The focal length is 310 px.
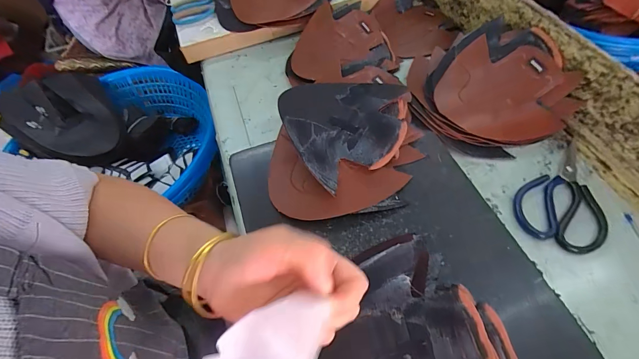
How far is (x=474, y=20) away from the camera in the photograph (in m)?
0.598

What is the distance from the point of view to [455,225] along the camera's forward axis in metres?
0.384

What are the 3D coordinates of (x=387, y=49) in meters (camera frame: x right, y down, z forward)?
(0.128, -0.244, 0.586)

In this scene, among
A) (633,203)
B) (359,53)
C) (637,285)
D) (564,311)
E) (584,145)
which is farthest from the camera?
(359,53)

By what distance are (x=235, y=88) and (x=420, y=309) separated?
48.3 cm

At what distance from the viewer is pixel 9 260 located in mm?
181

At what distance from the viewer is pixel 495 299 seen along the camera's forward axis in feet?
1.115

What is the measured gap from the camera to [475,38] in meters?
0.520

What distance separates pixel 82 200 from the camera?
0.270 metres

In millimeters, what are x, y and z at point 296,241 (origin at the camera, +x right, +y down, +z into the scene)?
(-15, 39, 197)

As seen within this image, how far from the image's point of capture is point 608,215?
0.402 meters

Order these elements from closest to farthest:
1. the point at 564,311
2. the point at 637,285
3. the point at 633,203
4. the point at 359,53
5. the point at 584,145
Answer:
the point at 564,311 → the point at 637,285 → the point at 633,203 → the point at 584,145 → the point at 359,53

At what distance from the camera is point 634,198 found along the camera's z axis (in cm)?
41.9

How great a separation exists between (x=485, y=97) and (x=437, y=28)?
0.241 meters

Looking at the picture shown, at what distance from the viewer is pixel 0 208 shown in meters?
0.197

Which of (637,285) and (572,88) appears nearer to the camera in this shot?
(637,285)

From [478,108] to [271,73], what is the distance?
36.7 cm

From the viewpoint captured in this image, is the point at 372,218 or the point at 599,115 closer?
the point at 372,218

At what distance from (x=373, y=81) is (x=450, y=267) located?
0.935 ft

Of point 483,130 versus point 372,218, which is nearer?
point 372,218

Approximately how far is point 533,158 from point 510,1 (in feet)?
0.860

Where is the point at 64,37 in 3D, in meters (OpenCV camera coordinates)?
(-1.318, -0.735, 1.612)

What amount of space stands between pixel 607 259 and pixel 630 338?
0.086 meters
